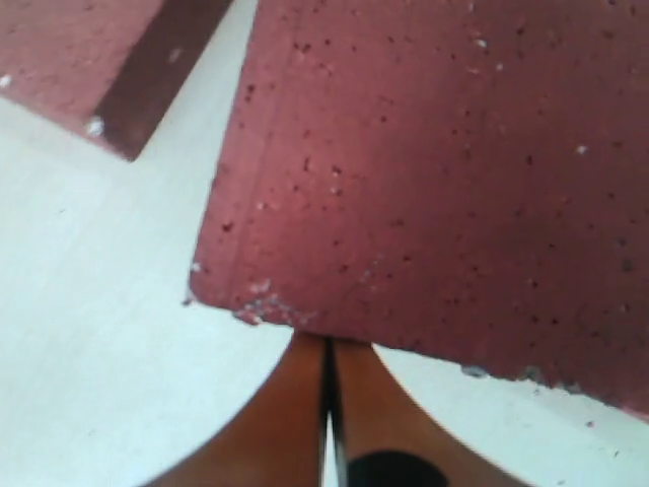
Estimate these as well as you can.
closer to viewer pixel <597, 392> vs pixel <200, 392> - Pixel <597, 392>.
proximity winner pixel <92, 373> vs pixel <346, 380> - Pixel <346, 380>.
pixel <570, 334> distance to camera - 10 cm.
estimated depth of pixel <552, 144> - 10 cm.
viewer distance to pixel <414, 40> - 10 cm.
